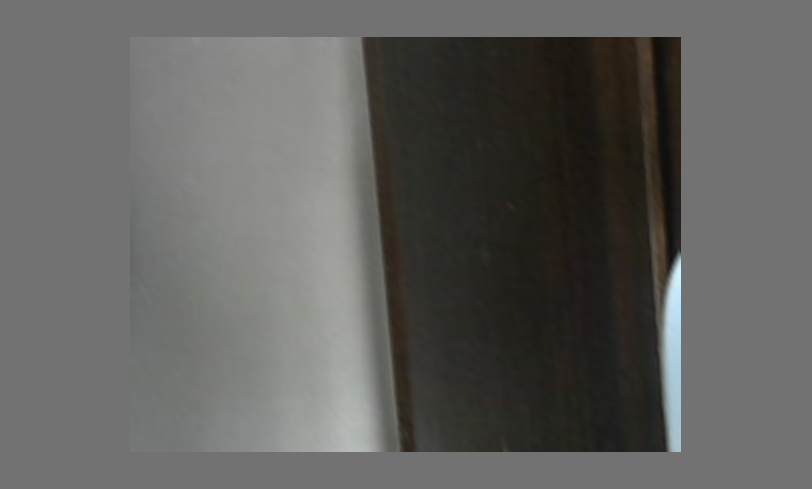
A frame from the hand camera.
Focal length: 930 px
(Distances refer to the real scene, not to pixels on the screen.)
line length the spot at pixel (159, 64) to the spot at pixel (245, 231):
2 inches.
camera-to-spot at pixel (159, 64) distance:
10 inches.
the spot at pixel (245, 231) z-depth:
10 inches.
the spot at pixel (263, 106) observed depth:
10 inches.
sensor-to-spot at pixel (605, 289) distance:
8 inches.
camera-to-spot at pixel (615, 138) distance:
7 inches.
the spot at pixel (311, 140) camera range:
11 inches.
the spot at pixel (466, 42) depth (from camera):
9 inches.
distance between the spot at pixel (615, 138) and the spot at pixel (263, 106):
4 inches.
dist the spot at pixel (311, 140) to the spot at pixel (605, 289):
4 inches.
